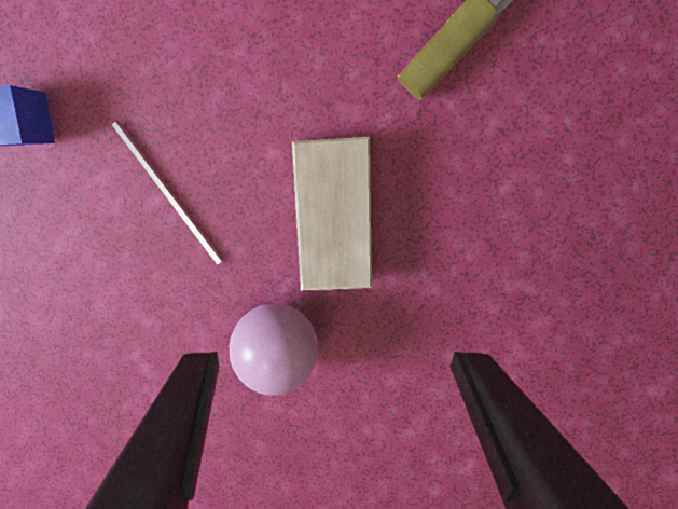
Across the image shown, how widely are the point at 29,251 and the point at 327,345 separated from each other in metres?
0.153

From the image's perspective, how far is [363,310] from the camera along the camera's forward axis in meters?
0.204

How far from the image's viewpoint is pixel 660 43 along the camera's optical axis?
0.181 m

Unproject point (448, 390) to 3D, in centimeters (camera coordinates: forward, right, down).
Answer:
(21.7, 5.4, 6.9)

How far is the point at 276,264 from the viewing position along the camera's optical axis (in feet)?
0.644

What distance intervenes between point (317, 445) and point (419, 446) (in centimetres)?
5.4

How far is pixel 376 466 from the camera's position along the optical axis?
0.745 feet

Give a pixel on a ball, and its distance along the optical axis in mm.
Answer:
(274,348), 166 mm

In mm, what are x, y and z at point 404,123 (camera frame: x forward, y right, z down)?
(183, 27, -56)

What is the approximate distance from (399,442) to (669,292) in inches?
5.69

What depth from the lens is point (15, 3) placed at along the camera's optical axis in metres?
0.162

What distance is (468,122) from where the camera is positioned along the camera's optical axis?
0.184 m

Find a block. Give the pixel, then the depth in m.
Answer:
(333, 212), 0.175 m

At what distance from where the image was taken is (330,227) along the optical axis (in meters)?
0.176

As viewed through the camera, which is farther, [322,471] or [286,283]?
[322,471]

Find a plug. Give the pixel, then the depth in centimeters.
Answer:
[452,42], 16.5 centimeters

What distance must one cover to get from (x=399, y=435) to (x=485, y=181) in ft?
0.440

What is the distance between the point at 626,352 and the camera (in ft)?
0.706
